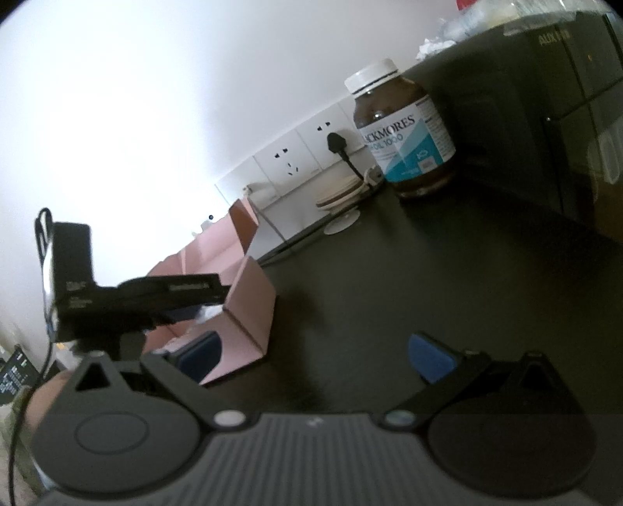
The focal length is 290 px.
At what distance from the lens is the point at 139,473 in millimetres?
36

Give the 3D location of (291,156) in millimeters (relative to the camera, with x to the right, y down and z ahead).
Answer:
(-36, -183, 460)

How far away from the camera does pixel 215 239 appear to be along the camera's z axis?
1.429 ft

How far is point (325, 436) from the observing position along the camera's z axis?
5.2 centimetres

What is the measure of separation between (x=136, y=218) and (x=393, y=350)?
1.774 ft

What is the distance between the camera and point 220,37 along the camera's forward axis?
36.8 centimetres

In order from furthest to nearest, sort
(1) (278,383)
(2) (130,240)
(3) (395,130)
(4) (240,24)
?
(2) (130,240) > (4) (240,24) > (3) (395,130) > (1) (278,383)

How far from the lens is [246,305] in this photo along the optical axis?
25.3 centimetres

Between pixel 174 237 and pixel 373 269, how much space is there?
0.417m

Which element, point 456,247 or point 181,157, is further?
point 181,157

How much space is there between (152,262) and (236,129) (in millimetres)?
321

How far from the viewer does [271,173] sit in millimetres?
471

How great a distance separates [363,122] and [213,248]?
11.48 inches

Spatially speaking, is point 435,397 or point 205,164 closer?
point 435,397

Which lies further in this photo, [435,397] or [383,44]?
[383,44]

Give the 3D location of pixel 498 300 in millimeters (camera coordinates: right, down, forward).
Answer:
(116, 22, 153)

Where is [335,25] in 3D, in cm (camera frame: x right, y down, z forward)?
(3.8, -41.1, 36.6)

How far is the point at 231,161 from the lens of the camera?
464 millimetres

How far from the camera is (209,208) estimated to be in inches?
19.38

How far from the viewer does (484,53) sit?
171 millimetres

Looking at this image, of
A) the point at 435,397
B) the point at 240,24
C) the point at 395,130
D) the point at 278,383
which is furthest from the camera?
the point at 240,24

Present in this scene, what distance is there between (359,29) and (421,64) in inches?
7.10

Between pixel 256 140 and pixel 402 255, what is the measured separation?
0.334m
